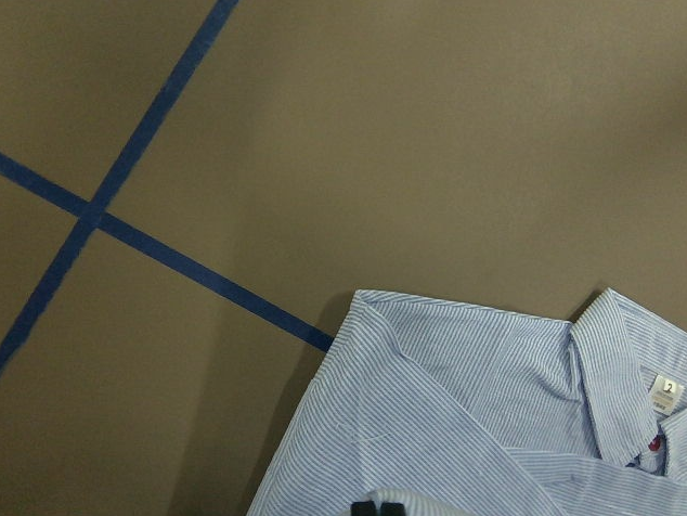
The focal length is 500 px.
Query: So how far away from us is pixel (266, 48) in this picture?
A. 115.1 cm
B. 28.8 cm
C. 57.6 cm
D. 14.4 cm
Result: B
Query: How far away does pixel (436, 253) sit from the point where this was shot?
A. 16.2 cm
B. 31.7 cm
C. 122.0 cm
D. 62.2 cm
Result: B
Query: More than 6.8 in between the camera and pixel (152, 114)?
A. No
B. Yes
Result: B
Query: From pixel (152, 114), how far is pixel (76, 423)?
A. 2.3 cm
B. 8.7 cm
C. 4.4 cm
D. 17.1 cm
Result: D
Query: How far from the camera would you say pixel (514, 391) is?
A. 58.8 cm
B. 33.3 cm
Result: B
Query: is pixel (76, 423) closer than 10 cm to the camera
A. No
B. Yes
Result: A
